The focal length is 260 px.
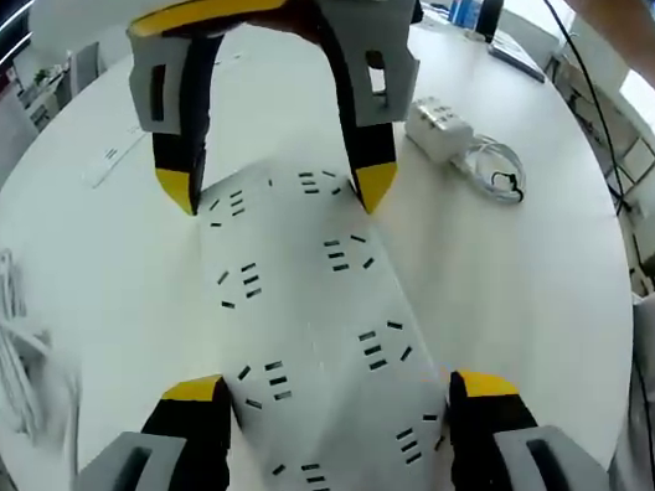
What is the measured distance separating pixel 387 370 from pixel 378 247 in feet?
0.196

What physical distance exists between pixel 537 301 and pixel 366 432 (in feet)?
0.497

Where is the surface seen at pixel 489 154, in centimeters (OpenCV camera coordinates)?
(15.3, -8.8, 20.4)

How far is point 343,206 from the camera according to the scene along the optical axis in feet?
0.458

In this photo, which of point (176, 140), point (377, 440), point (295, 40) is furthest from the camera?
point (295, 40)

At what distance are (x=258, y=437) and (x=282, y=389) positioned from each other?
26mm

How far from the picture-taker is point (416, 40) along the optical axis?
397 millimetres

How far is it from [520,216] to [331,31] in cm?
19.9

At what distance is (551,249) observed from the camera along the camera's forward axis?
0.162m

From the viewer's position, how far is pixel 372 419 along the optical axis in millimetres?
86

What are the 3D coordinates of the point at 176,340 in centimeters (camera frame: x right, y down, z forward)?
(-8.9, 5.5, 12.8)

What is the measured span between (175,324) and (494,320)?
0.196 metres

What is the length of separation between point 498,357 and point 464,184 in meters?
0.135

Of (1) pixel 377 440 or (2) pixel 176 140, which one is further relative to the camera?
(2) pixel 176 140

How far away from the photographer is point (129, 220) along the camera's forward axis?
6.65 inches

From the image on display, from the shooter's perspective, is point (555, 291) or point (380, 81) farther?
point (380, 81)

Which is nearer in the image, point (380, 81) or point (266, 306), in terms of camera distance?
point (266, 306)

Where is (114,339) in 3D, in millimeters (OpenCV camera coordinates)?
(-144, 61, 124)

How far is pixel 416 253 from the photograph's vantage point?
15.8 cm

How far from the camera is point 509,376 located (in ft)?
0.386

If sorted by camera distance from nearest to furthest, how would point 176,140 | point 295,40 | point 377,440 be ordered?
point 377,440 < point 176,140 < point 295,40

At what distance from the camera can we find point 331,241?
0.127 metres

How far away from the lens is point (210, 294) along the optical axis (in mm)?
119
